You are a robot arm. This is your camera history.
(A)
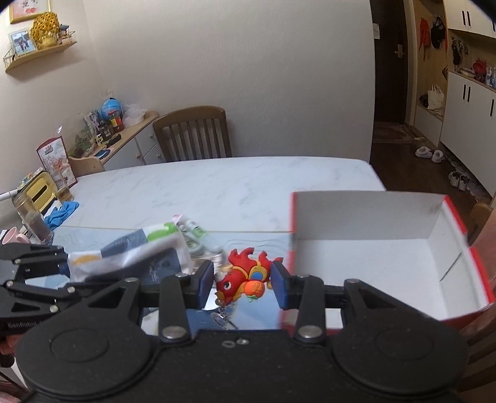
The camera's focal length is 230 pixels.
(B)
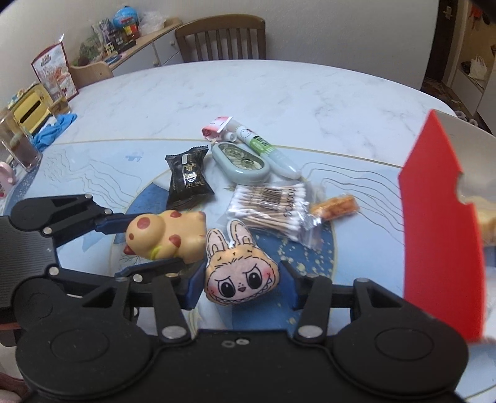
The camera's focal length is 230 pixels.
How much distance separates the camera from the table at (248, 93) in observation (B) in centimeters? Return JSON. {"value_cm": 37.1}
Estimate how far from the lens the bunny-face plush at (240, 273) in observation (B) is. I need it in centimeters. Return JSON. {"value_cm": 13.3}
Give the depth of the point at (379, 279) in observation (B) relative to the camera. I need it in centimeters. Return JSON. {"value_cm": 18.6}
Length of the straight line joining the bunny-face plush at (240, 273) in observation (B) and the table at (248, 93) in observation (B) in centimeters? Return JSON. {"value_cm": 34.2}
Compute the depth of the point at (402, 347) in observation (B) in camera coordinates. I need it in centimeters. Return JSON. {"value_cm": 4.1}
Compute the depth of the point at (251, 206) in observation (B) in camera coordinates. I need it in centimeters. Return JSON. {"value_cm": 21.9}
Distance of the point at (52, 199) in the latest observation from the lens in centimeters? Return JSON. {"value_cm": 14.8}
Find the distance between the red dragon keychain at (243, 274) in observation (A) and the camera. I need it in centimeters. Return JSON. {"value_cm": 14.0}
